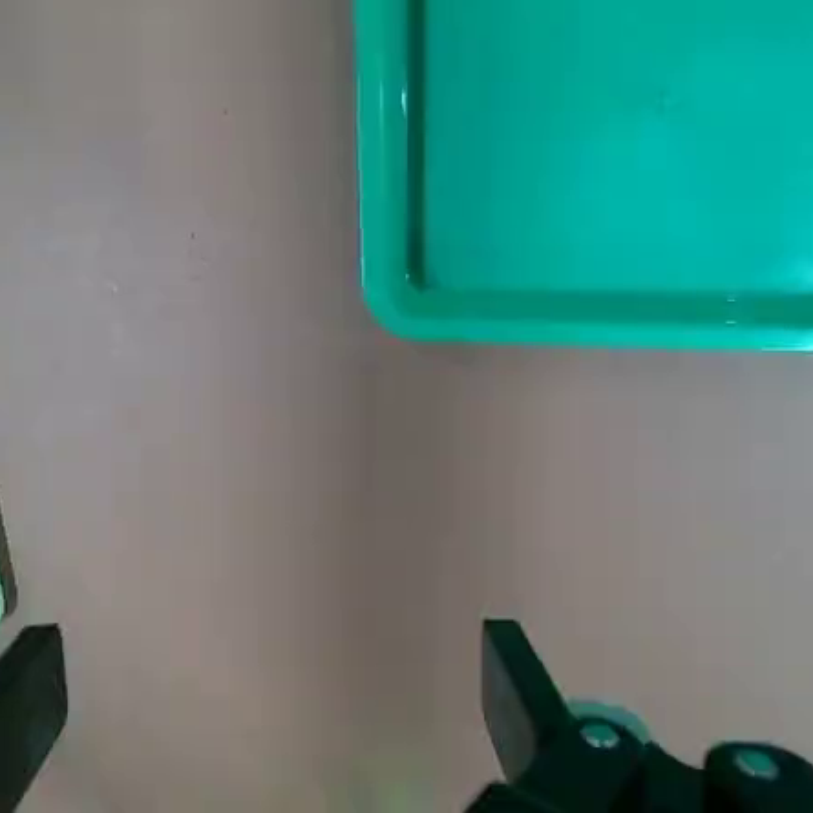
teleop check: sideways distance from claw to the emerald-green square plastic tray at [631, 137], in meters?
0.181 m to the right

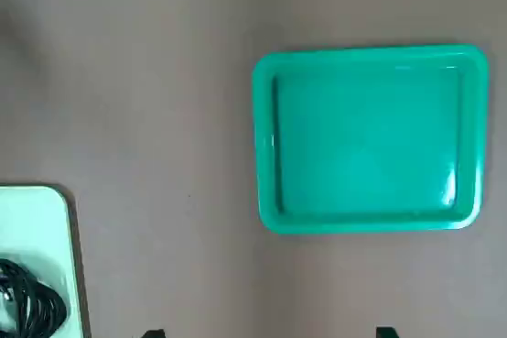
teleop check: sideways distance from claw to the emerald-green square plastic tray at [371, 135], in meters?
0.125 m to the right

